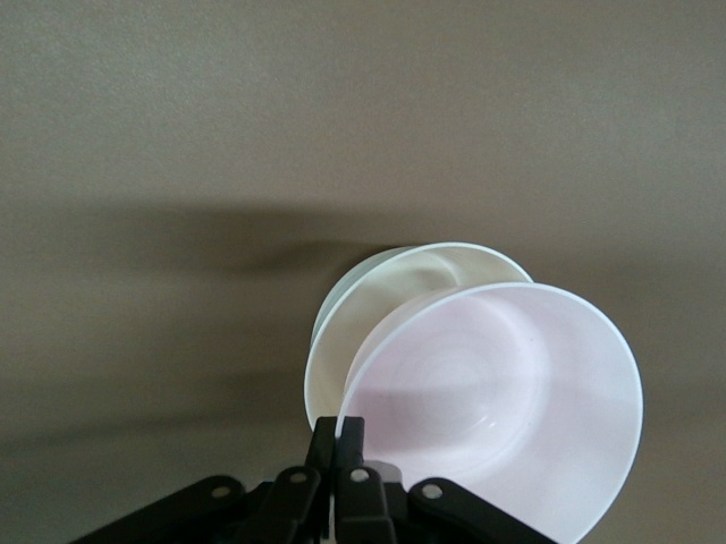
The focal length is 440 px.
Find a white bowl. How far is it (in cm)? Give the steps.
Location: (357, 312)
Edge pixels: (306, 366), (483, 247)
Apparent size = √((483 - 306)² + (366 - 247)²) = 213 px
Physical size ≈ 11.0 cm
Depth = focal length · physical size / apparent size = 440 · 11.0 / 213 = 22.7 cm
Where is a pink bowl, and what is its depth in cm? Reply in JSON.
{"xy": [498, 397], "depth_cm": 20.0}
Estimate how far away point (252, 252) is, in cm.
20.5
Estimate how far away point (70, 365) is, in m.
0.195
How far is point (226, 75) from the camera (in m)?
0.181
